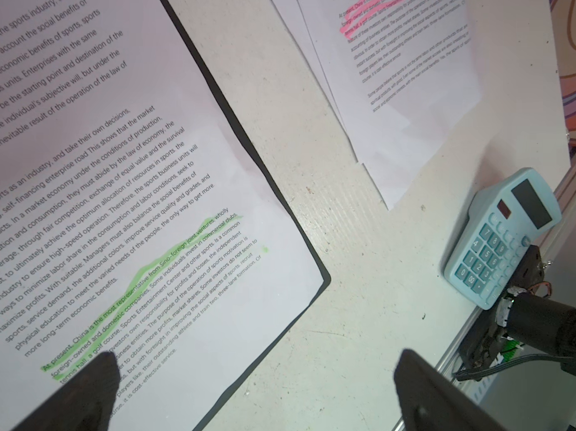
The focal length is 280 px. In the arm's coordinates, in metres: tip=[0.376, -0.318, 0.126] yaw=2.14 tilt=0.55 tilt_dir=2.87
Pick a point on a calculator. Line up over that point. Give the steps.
Calculator: at (514, 209)
Spot straight below the gripper: (181, 274)
Error right in the image: about 0.385 m
Error up in the image: about 0.027 m
Image right, in the arm's axes = (cos(yaw), sin(yaw)) = (cos(2.14), sin(2.14)) = (-0.539, 0.842)
Image up, in the arm's axes = (-sin(yaw), cos(yaw)) = (-0.842, -0.539)
Move = error right * image right + error up * image up = 0.385 * (-0.539, 0.842) + 0.027 * (-0.842, -0.539) = (-0.230, 0.310) m
Goal = tip + move = (0.376, -0.318) + (-0.230, 0.310) = (0.146, -0.008) m
Distance to move = sqrt((-0.230)^2 + 0.310^2) = 0.386 m
Lined up to begin with (within 0.02 m)? 0.386 >= 0.02, so no
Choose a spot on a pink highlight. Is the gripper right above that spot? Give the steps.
Pink highlight: at (364, 5)
Spot straight below the gripper: (181, 274)
Error right in the image: about 0.156 m
Error up in the image: about 0.196 m
Image right, in the arm's axes = (cos(yaw), sin(yaw)) = (cos(2.14), sin(2.14)) = (-0.539, 0.842)
Image up, in the arm's axes = (-sin(yaw), cos(yaw)) = (-0.842, -0.539)
Move = error right * image right + error up * image up = 0.156 * (-0.539, 0.842) + 0.196 * (-0.842, -0.539) = (-0.249, 0.026) m
Goal = tip + move = (0.376, -0.318) + (-0.249, 0.026) = (0.127, -0.292) m
Distance to move = sqrt((-0.249)^2 + 0.026^2) = 0.250 m
Lined up (within 0.02 m)? 0.250 >= 0.02, so no
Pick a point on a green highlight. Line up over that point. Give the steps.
Green highlight: at (148, 272)
Spot straight below the gripper: (181, 274)
Error right in the image: about -0.022 m
Error up in the image: about 0.005 m
Image right, in the arm's axes = (cos(yaw), sin(yaw)) = (cos(2.14), sin(2.14)) = (-0.539, 0.842)
Image up, in the arm's axes = (-sin(yaw), cos(yaw)) = (-0.842, -0.539)
Move = error right * image right + error up * image up = -0.022 * (-0.539, 0.842) + 0.005 * (-0.842, -0.539) = (0.008, -0.021) m
Goal = tip + move = (0.376, -0.318) + (0.008, -0.021) = (0.384, -0.339) m
Distance to move = sqrt(0.008^2 + (-0.021)^2) = 0.022 m
Lined up to begin with (within 0.02 m)? 0.022 >= 0.02, so no
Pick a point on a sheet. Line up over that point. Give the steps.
Sheet: at (387, 24)
Spot straight below the gripper: (181, 274)
Error right in the image: about 0.183 m
Error up in the image: about 0.188 m
Image right, in the arm's axes = (cos(yaw), sin(yaw)) = (cos(2.14), sin(2.14)) = (-0.539, 0.842)
Image up, in the arm's axes = (-sin(yaw), cos(yaw)) = (-0.842, -0.539)
Move = error right * image right + error up * image up = 0.183 * (-0.539, 0.842) + 0.188 * (-0.842, -0.539) = (-0.257, 0.053) m
Goal = tip + move = (0.376, -0.318) + (-0.257, 0.053) = (0.119, -0.265) m
Distance to move = sqrt((-0.257)^2 + 0.053^2) = 0.262 m
Lined up to begin with (within 0.02 m)? 0.262 >= 0.02, so no
